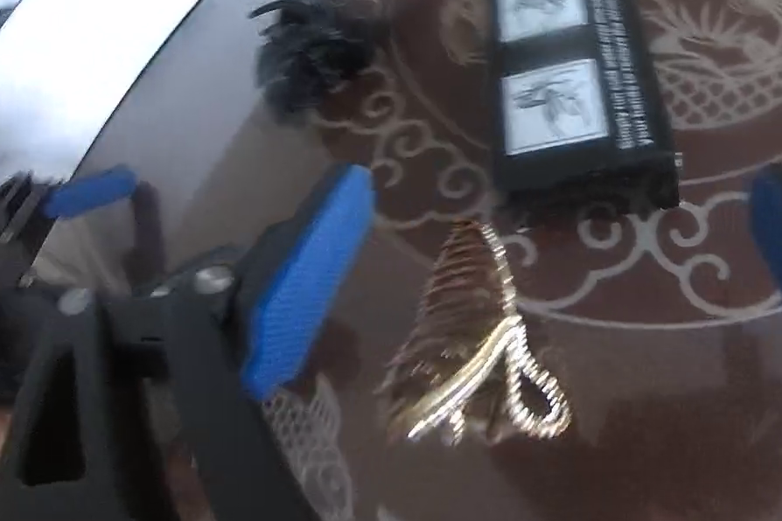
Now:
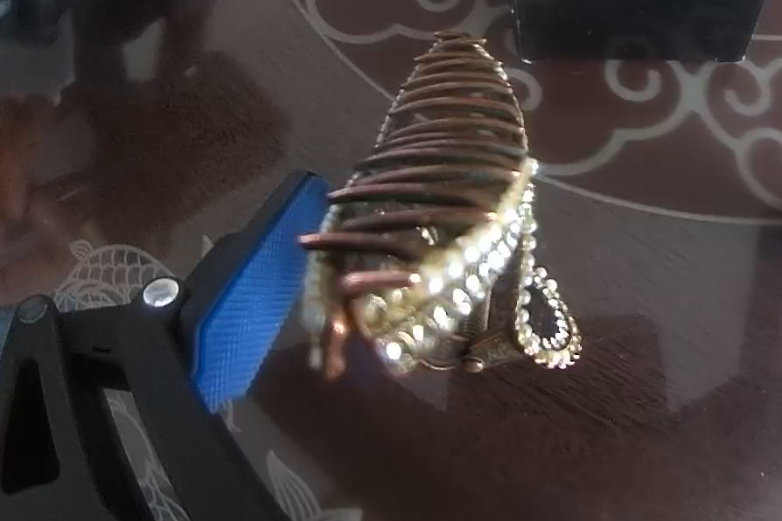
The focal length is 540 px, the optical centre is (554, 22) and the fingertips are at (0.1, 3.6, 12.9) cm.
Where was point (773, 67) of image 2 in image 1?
[710, 204]
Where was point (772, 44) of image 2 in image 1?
[710, 184]
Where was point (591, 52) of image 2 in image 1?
[568, 217]
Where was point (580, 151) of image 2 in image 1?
[566, 290]
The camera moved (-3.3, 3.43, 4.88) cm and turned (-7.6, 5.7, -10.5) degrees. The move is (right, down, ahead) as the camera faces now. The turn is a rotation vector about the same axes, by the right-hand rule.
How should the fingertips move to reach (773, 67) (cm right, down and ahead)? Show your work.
Same point in image 1: (710, 204)
Lens distortion: large, but it mostly cancels out here
Corrected for the turn = (710, 204) rotated by (7.6, -5.7, 10.5) degrees = (622, 144)
Parallax in x = 622 - 773 = -151 px
Pixels from centre = 622 - 554 = 68 px
Depth = (focal length * move right - pixels from centre * move ahead) / parallax = (540 * (-3.3) - 68 * 4.88) / (-151) = (-1782 - 331.84) / (-151) = -2113.84 / (-151) = 14.0 cm
Right of the camera: about 6.0 cm
Down from the camera: about 1.3 cm
From the fingertips = (right, down, depth) - fingertips = (6.0, 1.3, 14.0) - (0.1, 3.6, 12.9) = (5.9, -2.3, 1.1) cm
Between the fingers? no
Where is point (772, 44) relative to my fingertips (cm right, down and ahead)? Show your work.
Same point in image 1: (710, 184)
Lens distortion: small
Corrected for the turn = (710, 184) rotated by (7.6, -5.7, 10.5) degrees = (626, 126)
Parallax in x = 626 - 772 = -146 px
Pixels from centre = 626 - 554 = 72 px
Depth = (focal length * move right - pixels from centre * move ahead) / parallax = (540 * (-3.3) - 72 * 4.88) / (-146) = (-1782 - 351.36) / (-146) = -2133.36 / (-146) = 14.6 cm
Right of the camera: about 6.3 cm
Down from the camera: about 0.6 cm
From the fingertips = (right, down, depth) - fingertips = (6.3, 0.6, 14.6) - (0.1, 3.6, 12.9) = (6.2, -3.0, 1.7) cm
Between the fingers? no
